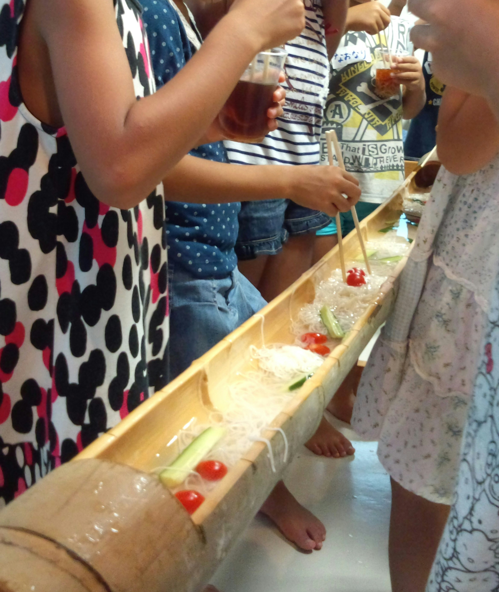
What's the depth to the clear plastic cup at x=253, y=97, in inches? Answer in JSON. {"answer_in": 25.6}
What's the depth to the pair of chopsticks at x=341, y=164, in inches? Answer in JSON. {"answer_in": 32.2}
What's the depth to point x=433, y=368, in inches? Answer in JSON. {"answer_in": 27.7}
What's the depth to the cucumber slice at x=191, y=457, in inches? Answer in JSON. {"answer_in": 21.7}
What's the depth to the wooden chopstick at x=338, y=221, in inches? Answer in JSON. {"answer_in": 33.2}
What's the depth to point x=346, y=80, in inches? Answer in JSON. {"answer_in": 44.2}
